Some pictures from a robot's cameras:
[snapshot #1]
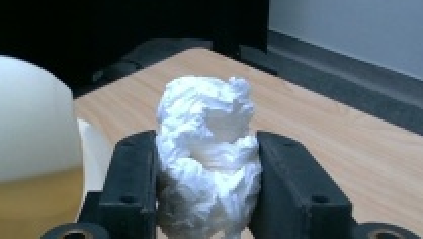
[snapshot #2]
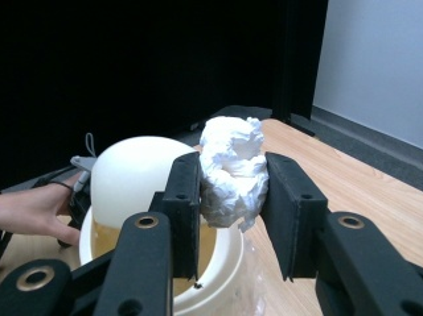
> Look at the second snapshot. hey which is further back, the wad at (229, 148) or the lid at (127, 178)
The lid
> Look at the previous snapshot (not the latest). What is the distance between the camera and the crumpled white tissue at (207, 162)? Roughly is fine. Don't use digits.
Ninety-eight millimetres
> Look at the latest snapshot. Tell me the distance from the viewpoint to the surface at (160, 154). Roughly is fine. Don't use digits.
One hundred ninety-three millimetres
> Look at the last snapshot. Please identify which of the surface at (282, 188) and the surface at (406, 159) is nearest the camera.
The surface at (282, 188)
